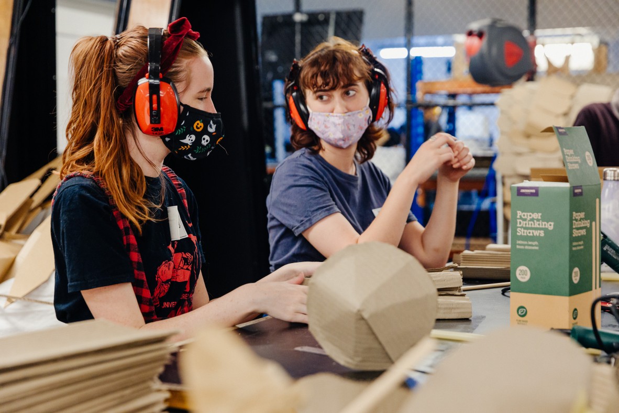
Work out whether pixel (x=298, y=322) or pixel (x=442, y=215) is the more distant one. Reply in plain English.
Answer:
Pixel (x=442, y=215), by depth.
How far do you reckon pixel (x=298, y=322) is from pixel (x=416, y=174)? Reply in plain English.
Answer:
They're about 45cm apart.
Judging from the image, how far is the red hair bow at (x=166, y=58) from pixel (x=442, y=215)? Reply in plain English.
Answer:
Approximately 65cm.
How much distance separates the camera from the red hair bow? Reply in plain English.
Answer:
The depth is 143cm.
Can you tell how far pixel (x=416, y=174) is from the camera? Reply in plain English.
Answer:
162cm.
